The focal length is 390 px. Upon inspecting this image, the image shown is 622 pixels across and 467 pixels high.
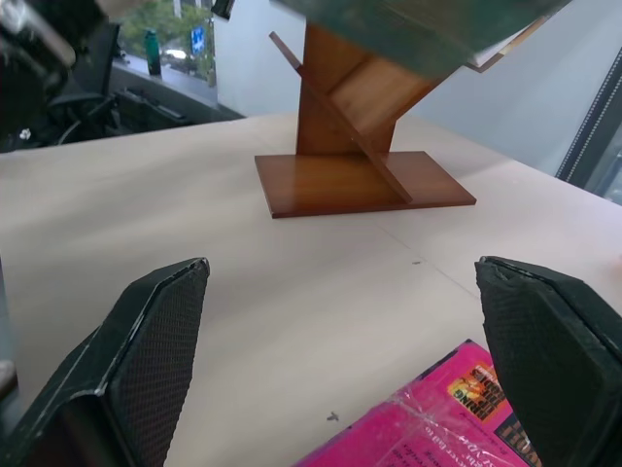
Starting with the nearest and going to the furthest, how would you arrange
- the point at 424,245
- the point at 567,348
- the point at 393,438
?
the point at 567,348 < the point at 393,438 < the point at 424,245

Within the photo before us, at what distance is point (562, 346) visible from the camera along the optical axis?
0.216ft

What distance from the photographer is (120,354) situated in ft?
0.201

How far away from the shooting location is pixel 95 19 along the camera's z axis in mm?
275

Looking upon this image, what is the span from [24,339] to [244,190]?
0.276 m

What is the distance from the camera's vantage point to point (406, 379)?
10.91 inches

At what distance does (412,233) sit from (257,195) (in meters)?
0.192

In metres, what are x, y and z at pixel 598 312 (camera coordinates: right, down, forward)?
(0.051, 0.014, 0.067)

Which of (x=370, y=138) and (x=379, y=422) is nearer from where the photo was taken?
(x=379, y=422)

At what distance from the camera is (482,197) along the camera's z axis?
531 mm

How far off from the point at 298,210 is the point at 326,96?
0.164m

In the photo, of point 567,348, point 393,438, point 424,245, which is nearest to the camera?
point 567,348

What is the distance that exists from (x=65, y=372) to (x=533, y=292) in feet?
0.277

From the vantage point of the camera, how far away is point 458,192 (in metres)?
0.518

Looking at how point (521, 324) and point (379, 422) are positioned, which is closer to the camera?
point (521, 324)

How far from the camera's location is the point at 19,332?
0.290 meters

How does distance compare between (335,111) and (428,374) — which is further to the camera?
(335,111)

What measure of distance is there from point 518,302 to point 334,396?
209 mm

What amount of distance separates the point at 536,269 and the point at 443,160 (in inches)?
22.85

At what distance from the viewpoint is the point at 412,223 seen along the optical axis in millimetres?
459

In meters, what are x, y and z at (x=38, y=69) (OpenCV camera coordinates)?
(-0.186, -0.113, 0.264)

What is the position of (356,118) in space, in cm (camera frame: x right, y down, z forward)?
(5.9, -13.6, 45.6)

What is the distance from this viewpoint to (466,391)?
0.829ft
